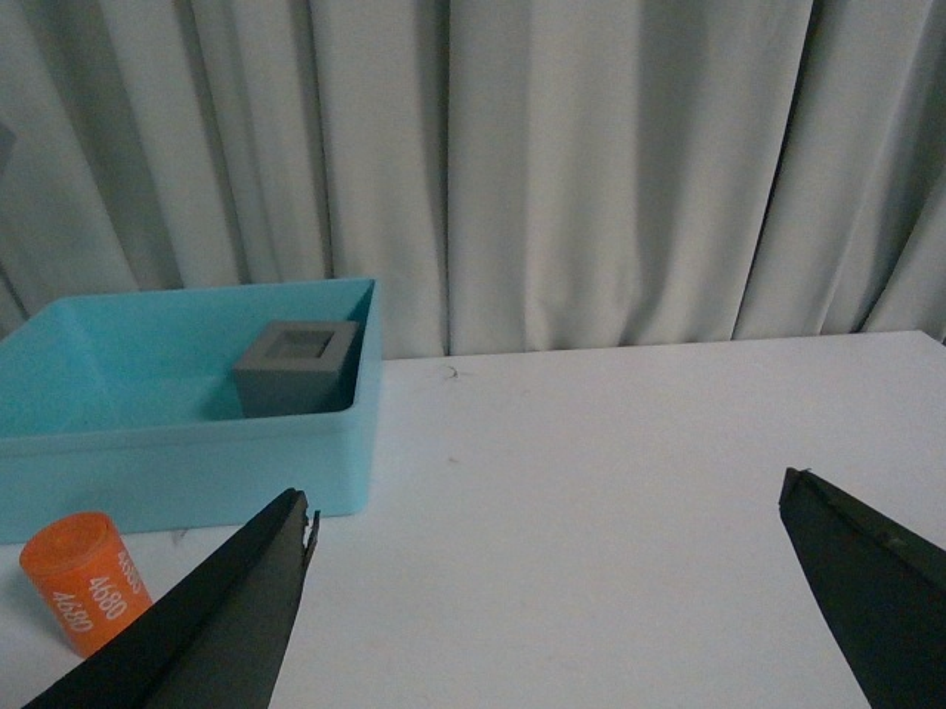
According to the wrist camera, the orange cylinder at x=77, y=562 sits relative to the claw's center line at 19cm down.
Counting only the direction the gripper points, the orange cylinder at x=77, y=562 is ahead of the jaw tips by 15cm.
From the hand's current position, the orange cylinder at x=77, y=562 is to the left.
